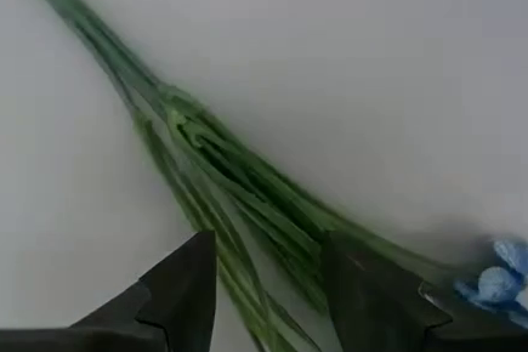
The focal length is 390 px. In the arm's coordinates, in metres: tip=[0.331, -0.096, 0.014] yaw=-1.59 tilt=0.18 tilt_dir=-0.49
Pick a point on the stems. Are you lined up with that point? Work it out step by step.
Stems: pixel (285, 219)
Going straight down, the gripper lands at: (264, 240)
Offset right in the image ≈ 0.006 m
Offset up in the image ≈ 0.006 m
Image right, in the arm's axes = (cos(yaw), sin(yaw)) = (cos(-1.59), sin(-1.59)) = (-0.019, -1.000)
Image up, in the arm's axes = (-sin(yaw), cos(yaw)) = (1.000, -0.019)
Move = offset right · image right + offset up · image up = 0.006 · (-0.019, -1.000) + 0.006 · (1.000, -0.019) = (0.006, -0.006) m
Target = tip + move = (0.331, -0.096) + (0.006, -0.006) = (0.337, -0.102) m
Length of the move = √(0.006² + (-0.006)²) = 0.008 m
Lined up (within 0.02 m)? 0.008 < 0.02, so yes
